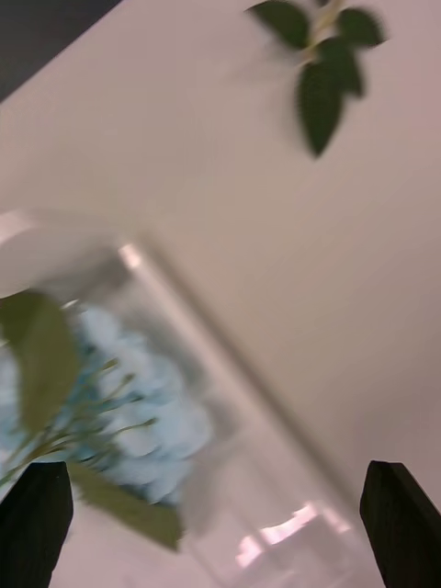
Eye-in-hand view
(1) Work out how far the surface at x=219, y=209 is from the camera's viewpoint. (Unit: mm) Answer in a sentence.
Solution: The surface at x=219, y=209 is at a depth of 311 millimeters.
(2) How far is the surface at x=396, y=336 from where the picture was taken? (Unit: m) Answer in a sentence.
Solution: The distance between the lens and the surface at x=396, y=336 is 0.303 meters.
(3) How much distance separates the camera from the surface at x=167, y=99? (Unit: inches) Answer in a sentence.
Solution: Relative to the camera, the surface at x=167, y=99 sits at a depth of 12.4 inches.
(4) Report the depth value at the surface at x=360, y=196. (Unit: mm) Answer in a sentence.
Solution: The surface at x=360, y=196 sits 308 millimeters from the camera.
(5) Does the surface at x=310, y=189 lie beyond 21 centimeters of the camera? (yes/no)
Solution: yes
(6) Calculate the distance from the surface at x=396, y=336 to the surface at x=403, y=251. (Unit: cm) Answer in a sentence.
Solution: Measured point to point, the surface at x=396, y=336 and the surface at x=403, y=251 are 7.3 centimeters apart.
